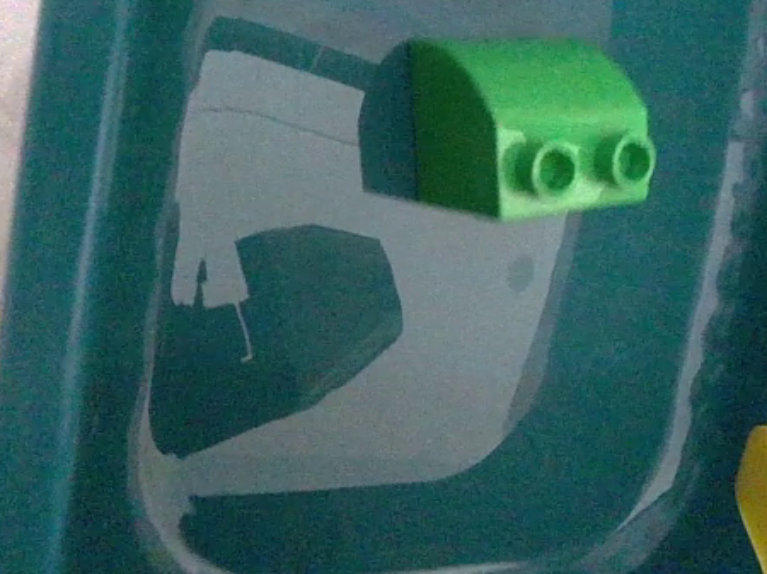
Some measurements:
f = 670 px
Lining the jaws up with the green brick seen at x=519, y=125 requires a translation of 0.8 in to the right and 1.4 in up.
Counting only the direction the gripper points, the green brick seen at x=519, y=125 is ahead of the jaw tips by 1.5 in.
